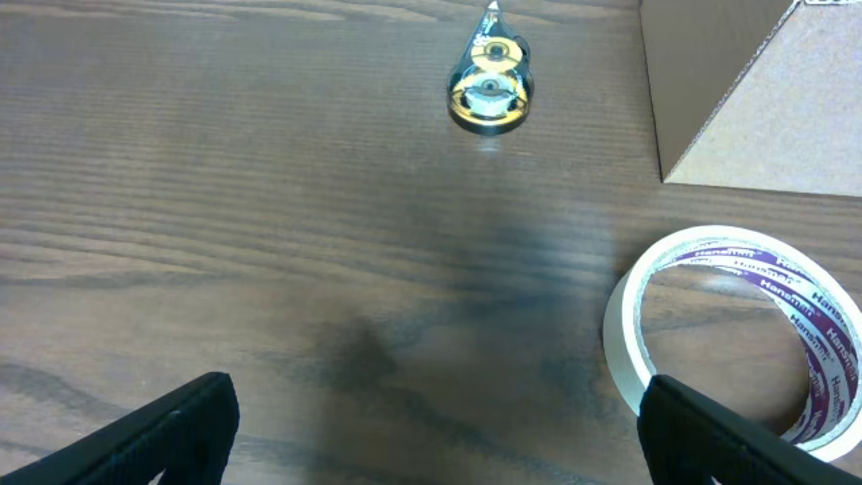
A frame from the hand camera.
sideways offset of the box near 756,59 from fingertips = 0.112 metres right
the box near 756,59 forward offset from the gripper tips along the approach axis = 0.092 metres
